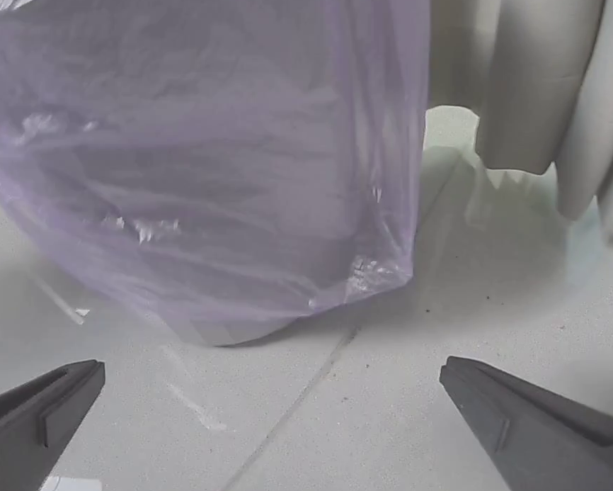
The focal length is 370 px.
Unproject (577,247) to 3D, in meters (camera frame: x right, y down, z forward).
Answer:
(0.208, 0.008, 0.251)

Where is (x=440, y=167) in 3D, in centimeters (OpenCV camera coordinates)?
(12.2, -6.7, 31.7)

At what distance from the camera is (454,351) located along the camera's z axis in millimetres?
220

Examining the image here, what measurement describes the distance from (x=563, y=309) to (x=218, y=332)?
0.225m

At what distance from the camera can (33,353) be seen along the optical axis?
8.90 inches

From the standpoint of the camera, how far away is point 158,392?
213 mm

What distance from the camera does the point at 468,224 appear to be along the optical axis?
10.84 inches

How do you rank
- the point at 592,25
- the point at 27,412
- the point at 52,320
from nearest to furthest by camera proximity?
the point at 27,412 < the point at 592,25 < the point at 52,320

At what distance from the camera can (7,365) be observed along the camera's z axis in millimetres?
219

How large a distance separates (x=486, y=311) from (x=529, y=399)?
17.6 cm

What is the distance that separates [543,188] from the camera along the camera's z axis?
0.285 metres

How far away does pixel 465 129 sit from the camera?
13.48 inches

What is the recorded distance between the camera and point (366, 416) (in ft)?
0.658

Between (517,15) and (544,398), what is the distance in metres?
0.239

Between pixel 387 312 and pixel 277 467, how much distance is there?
0.114m

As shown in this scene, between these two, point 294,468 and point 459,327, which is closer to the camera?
point 294,468

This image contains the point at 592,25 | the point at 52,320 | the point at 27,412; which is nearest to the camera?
the point at 27,412

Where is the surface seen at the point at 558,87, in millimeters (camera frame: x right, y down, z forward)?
(173, -98, 207)

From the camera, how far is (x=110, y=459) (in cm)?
18.6

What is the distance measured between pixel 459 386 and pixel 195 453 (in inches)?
6.39

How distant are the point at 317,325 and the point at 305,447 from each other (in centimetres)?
7.4

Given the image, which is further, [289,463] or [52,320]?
[52,320]

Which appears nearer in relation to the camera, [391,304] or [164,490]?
[164,490]
